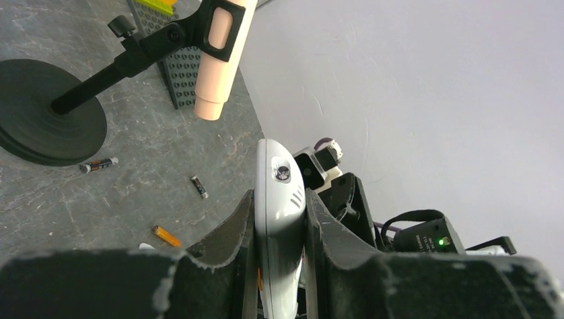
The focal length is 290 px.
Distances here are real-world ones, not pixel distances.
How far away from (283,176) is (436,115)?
0.744 metres

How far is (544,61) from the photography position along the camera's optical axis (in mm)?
641

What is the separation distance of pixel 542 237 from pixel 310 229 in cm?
84.9

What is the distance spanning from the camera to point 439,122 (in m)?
0.726

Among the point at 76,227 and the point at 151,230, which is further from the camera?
the point at 151,230

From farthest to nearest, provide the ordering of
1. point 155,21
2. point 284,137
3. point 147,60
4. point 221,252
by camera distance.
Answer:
point 284,137, point 155,21, point 147,60, point 221,252

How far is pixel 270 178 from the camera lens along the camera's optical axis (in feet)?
0.343

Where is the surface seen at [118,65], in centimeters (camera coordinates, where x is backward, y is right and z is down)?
(-26.2, -14.7, -8.5)

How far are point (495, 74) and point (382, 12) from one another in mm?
317

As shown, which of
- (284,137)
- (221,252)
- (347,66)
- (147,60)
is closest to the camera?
(221,252)

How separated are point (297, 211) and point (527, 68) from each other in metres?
0.818

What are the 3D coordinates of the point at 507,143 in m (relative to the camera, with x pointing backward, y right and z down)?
(-0.678, 0.541, -0.039)

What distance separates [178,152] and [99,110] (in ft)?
0.468

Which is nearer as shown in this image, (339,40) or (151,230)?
(151,230)

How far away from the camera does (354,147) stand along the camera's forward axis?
31.54 inches

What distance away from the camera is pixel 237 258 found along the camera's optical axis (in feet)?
0.226

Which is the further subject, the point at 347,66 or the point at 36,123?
the point at 347,66

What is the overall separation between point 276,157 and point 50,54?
367mm

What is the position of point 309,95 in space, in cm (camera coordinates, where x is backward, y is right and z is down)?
(-83.7, 7.9, -18.4)

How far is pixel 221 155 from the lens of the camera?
0.585m

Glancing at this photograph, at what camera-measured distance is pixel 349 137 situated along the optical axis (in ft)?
2.640

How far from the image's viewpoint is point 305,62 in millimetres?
837

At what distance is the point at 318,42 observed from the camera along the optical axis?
82.1 centimetres
